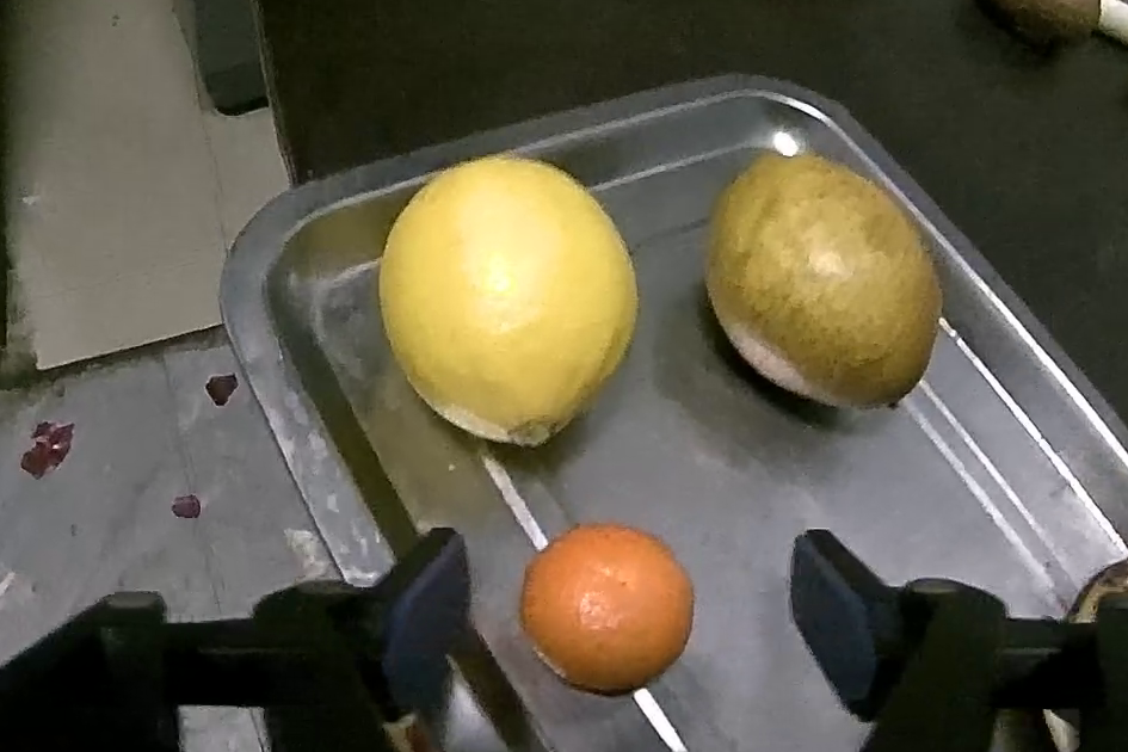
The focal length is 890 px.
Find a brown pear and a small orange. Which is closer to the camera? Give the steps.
Brown pear: at (821, 279), depth ≈ 19.9 cm
Small orange: at (606, 608), depth ≈ 15.9 cm
Depths: 15.9 < 19.9
Closer to the camera: small orange
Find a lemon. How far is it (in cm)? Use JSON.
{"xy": [509, 297], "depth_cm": 17.0}
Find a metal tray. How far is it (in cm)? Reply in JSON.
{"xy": [1016, 462], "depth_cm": 24.0}
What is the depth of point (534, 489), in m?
0.20
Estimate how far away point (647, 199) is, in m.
0.26
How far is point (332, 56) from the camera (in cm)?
27.1
